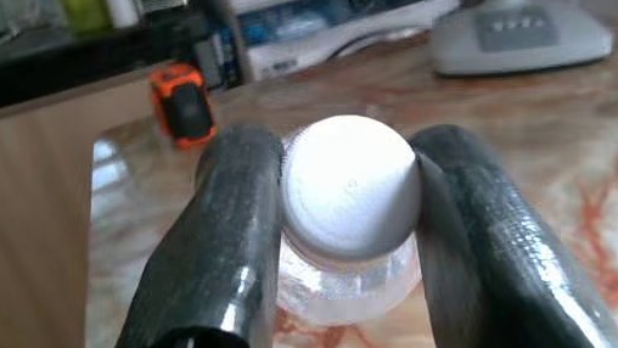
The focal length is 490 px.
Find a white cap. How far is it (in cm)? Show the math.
Pixel: (349, 181)
Edge pixels: (350, 116), (350, 259)
Size in the image = 259 - 116 = 143 px
True size ≈ 2.8 cm
Depth = focal length · true size / size in the image = 490 · 2.8 / 143 = 9.6 cm
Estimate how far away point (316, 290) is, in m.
0.111
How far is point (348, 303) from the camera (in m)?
0.113
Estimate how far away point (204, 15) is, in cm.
104.0
